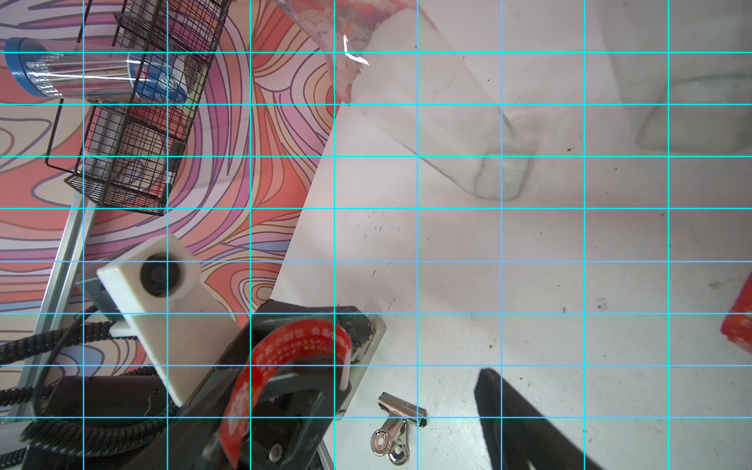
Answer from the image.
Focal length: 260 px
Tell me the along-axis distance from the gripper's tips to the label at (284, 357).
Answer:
about 0.4 inches
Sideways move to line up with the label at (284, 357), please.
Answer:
1.2 inches to the left
